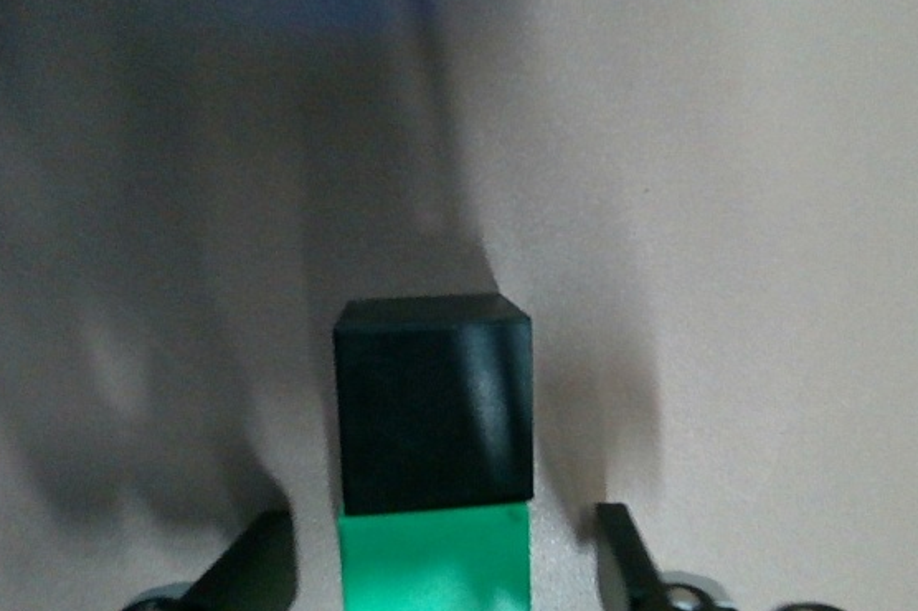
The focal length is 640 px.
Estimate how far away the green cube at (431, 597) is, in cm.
11.5
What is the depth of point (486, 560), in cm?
11.6
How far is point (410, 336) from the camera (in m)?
0.110
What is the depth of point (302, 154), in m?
0.139
